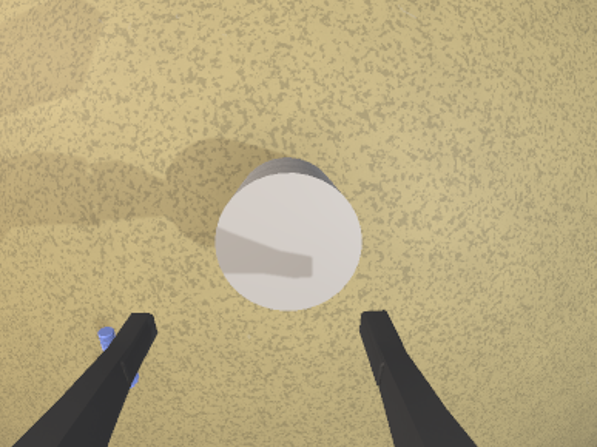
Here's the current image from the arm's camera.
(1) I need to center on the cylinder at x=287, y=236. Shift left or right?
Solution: right
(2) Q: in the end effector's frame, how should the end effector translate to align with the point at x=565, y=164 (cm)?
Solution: 20.0 right, 5.0 up
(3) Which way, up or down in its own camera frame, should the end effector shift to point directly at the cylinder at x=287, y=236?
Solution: up
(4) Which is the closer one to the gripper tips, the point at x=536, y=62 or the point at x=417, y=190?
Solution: point at x=417, y=190
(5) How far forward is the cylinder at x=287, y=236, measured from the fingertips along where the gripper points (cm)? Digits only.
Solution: 3.2
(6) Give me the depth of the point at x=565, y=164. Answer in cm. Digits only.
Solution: 16.6
